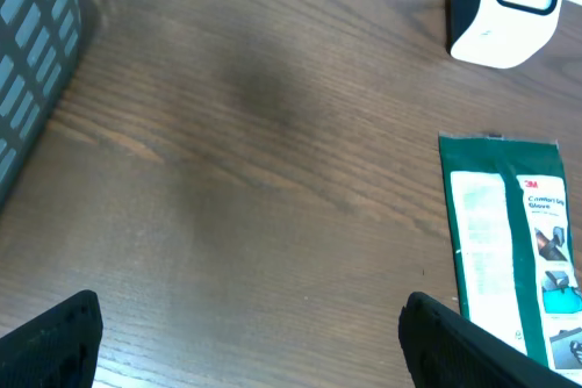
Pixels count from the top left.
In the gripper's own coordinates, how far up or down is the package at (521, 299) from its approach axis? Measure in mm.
177 mm down.
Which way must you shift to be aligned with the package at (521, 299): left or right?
Right.
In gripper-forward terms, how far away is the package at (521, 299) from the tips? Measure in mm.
189 mm.
